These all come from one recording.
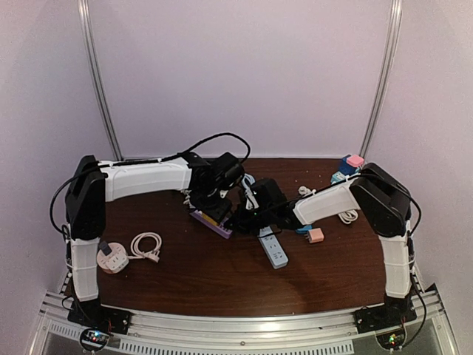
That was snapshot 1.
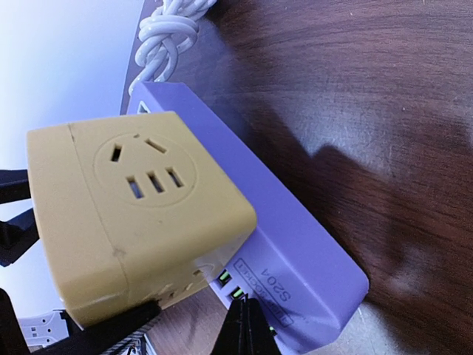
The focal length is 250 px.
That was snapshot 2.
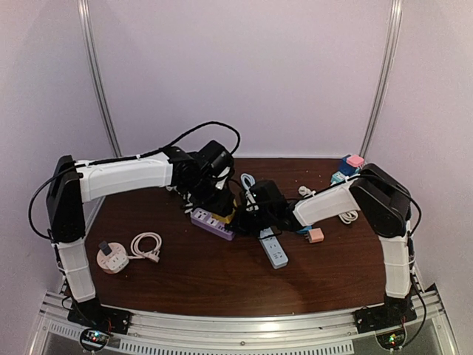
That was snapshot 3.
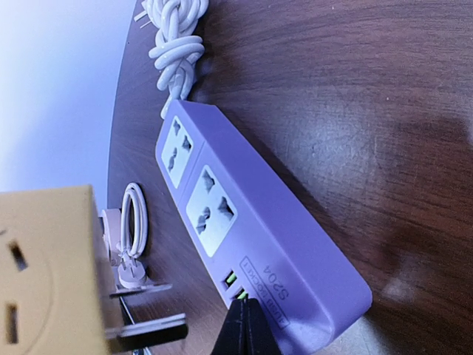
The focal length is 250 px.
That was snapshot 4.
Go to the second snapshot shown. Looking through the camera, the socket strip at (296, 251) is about 0.082m away.
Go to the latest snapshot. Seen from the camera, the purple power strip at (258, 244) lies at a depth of 0.090m.
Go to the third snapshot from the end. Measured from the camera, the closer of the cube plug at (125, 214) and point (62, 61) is the cube plug at (125, 214).
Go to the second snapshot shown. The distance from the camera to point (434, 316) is 0.065m.
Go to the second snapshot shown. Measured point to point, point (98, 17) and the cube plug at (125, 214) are 0.596m apart.
